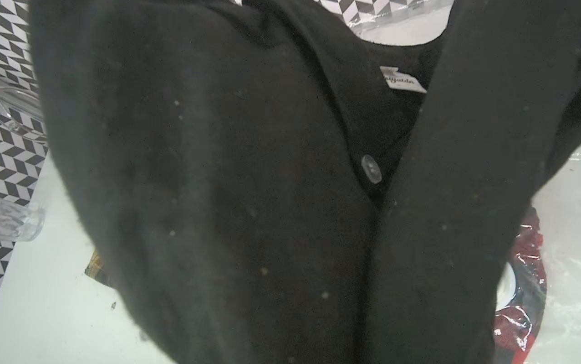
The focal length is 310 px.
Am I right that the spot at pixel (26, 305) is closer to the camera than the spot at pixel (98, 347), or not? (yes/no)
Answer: No
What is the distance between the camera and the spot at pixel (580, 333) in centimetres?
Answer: Roughly 26.3 centimeters
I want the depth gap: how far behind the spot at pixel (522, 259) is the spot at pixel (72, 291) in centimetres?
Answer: Roughly 22.0 centimeters
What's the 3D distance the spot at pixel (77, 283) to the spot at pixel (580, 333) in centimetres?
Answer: Roughly 65.2 centimeters
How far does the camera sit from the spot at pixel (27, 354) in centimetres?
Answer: Roughly 51.8 centimeters
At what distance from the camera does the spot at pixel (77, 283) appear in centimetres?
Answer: Roughly 51.4 centimeters
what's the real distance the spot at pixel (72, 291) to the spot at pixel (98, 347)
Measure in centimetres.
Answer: Roughly 11.1 centimeters
